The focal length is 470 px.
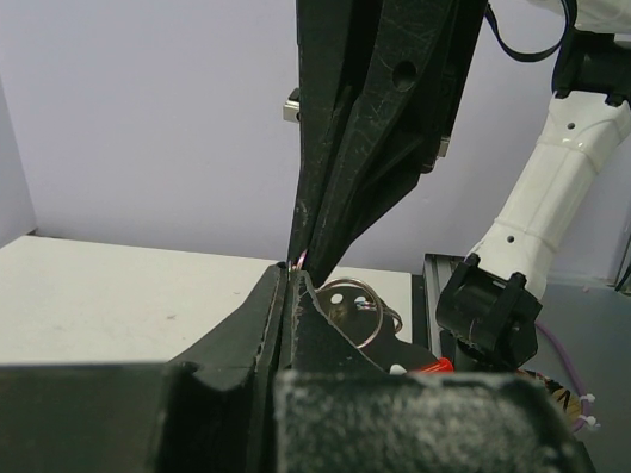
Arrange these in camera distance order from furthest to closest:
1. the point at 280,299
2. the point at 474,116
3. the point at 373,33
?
the point at 474,116
the point at 373,33
the point at 280,299

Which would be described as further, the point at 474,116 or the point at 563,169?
the point at 474,116

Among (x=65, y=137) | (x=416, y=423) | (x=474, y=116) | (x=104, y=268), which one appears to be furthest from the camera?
(x=65, y=137)

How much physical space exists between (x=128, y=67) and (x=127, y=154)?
0.481 feet

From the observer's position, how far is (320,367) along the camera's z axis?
7.5 centimetres

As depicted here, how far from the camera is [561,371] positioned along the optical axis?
21.82 inches

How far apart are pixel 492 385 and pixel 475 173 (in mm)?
733

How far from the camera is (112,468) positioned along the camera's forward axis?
0.097ft

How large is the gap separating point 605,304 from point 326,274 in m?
0.653

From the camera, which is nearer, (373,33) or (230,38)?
(373,33)

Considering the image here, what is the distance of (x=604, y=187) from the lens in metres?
0.681

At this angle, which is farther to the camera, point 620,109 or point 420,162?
point 620,109

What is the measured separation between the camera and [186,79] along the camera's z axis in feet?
2.378

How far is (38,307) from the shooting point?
2.098 ft

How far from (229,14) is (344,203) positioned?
2.014ft

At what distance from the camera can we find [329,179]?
0.551 ft

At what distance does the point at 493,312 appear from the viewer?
16.58 inches

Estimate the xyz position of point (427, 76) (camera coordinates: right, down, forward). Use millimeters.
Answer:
(40, -57, 167)

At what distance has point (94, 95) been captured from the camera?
761 mm

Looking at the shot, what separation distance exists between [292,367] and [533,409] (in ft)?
0.155

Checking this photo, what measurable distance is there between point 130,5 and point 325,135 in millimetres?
677

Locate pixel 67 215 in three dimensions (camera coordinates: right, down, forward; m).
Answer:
(-0.469, -0.041, 0.870)

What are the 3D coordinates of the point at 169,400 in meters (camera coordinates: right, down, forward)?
(-0.011, 0.013, 0.037)
